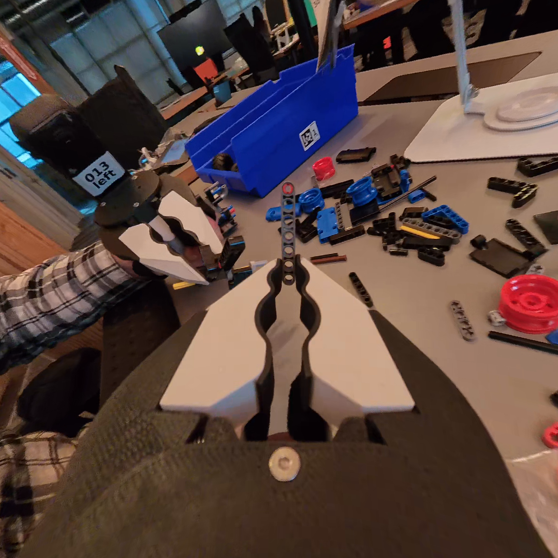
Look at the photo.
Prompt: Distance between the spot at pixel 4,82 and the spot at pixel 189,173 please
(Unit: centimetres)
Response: They're about 657.6 cm apart.

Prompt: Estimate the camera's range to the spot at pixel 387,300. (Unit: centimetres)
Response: 21.1 cm.

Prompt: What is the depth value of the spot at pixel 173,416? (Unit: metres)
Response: 0.061 m from the camera.

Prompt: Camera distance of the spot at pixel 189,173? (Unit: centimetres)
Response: It's roughly 69.5 cm from the lens.

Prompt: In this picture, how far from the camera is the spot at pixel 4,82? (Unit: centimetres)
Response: The spot at pixel 4,82 sits about 461.3 cm away.

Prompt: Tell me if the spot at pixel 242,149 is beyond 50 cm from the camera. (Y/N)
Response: N

